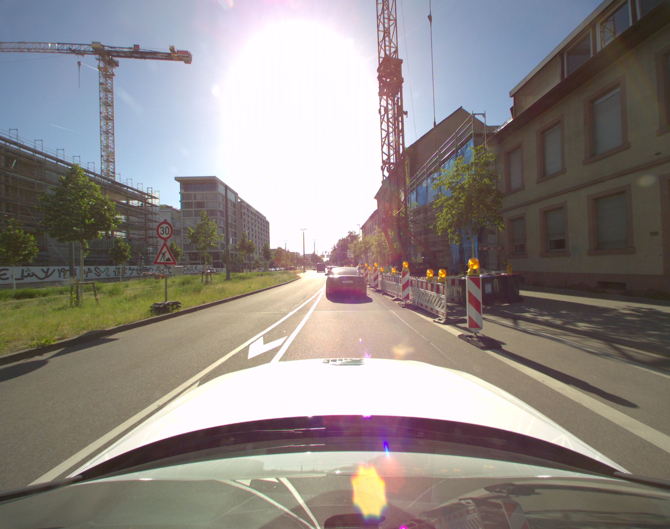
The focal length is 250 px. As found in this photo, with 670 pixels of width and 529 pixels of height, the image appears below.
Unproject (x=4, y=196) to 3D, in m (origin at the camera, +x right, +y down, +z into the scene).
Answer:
(-47.12, -9.21, 35.21)

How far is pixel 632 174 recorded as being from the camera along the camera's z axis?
27.6 feet

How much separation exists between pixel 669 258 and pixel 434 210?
9031mm

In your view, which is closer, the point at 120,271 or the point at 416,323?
the point at 416,323

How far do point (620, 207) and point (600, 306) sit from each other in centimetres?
434

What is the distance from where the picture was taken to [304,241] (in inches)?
2886

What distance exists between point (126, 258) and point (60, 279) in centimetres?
1536

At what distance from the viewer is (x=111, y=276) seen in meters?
44.0

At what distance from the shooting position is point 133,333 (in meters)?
5.79

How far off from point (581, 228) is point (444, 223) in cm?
519

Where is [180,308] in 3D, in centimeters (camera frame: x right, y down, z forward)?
(-527, 147, 829)

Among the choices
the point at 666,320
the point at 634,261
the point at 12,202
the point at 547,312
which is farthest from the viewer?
the point at 12,202

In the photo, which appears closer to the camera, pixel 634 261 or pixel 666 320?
pixel 666 320

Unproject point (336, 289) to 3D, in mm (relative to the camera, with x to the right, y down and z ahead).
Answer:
(-132, 1146, 11170)

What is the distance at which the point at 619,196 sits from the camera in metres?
8.98

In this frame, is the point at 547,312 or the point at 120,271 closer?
the point at 547,312

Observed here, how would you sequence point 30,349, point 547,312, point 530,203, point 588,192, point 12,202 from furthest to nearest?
point 12,202 → point 530,203 → point 588,192 → point 547,312 → point 30,349

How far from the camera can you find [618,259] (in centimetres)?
892

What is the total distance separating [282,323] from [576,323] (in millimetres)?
7265

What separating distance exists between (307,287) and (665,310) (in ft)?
51.1

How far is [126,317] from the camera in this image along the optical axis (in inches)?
268

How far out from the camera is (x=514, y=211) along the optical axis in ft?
45.3

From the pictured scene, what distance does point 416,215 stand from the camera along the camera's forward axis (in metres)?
16.8
